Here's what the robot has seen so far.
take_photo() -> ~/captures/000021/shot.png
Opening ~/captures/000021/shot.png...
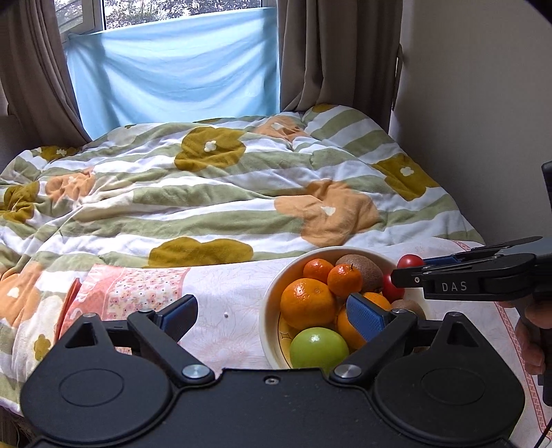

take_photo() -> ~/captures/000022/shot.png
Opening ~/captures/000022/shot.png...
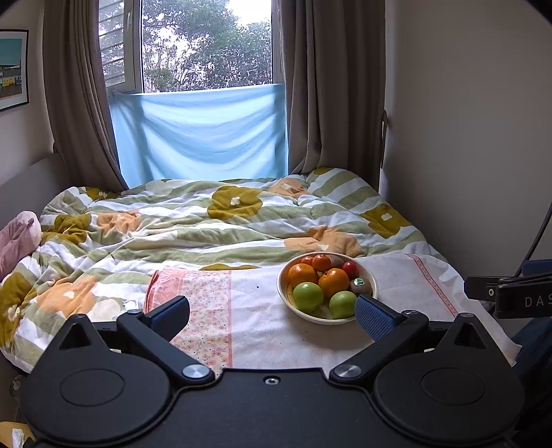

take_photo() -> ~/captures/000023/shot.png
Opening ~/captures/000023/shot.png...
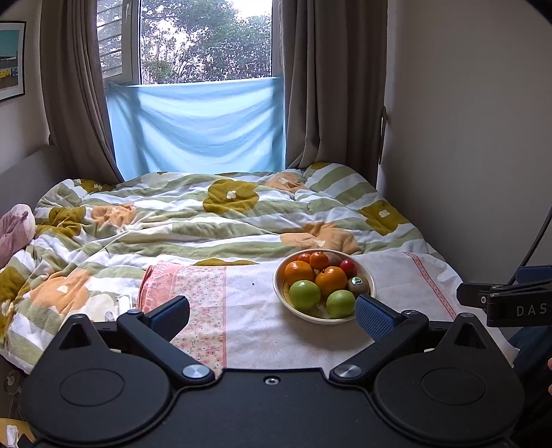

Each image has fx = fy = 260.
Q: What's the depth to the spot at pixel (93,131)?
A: Approx. 118.5 centimetres.
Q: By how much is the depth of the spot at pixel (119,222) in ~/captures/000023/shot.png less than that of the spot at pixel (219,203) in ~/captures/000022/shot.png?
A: 18.6 centimetres.
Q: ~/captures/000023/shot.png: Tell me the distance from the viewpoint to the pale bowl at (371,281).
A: Approx. 47.7 centimetres.
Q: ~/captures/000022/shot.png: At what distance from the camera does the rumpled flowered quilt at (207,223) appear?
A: Approx. 108.0 centimetres.
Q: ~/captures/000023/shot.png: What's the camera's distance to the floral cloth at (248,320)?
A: Approx. 44.3 centimetres.
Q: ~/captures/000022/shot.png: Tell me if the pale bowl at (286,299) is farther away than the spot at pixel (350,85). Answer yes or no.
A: No.
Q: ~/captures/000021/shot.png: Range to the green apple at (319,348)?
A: Approx. 20.9 centimetres.
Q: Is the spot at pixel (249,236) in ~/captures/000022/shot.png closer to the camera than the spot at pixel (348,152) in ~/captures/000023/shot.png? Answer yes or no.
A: Yes.
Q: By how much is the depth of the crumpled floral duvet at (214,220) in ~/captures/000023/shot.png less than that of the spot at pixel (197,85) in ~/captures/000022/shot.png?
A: 36.1 centimetres.
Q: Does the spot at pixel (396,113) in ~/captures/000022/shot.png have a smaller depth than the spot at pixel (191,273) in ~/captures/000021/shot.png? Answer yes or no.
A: No.
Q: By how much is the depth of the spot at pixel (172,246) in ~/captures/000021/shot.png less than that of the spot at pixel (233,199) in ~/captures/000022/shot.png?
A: 57.7 centimetres.
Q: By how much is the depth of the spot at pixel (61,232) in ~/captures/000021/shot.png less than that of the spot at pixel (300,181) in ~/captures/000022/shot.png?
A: 81.3 centimetres.
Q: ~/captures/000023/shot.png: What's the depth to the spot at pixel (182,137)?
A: Approx. 150.8 centimetres.
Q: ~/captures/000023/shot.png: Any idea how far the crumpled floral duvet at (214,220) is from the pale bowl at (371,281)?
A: Approx. 71.3 centimetres.
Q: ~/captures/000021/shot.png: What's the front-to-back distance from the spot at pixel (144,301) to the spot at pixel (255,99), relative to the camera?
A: Approx. 97.8 centimetres.
